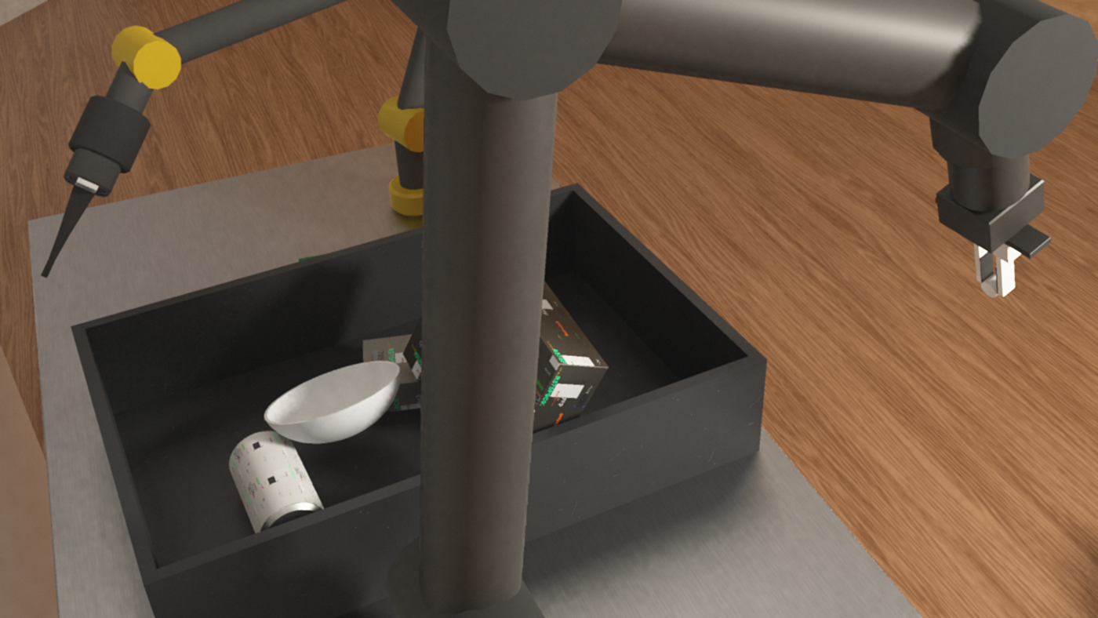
Taking depth into account, what's the distance between the point at 129,2 and the can near 272,481?
Options: 40.0 ft | 21.2 ft | 11.3 ft
=> 11.3 ft
Could you estimate how far the can near 272,481 is from the camera?
Options: 3.7 ft | 7.7 ft
=> 3.7 ft
What's the range from the camera to the point at 674,293?
Options: 0.9 ft | 1.9 ft | 4.2 ft
=> 4.2 ft
What's the 3D distance the point at 555,415 to the bowl near 333,399?
Options: 1.8 ft | 0.9 ft
=> 0.9 ft
